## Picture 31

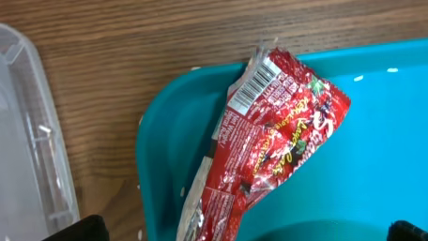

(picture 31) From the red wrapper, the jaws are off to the left as seen in the photo.
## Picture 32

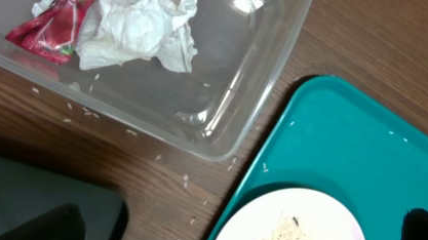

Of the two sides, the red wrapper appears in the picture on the left.
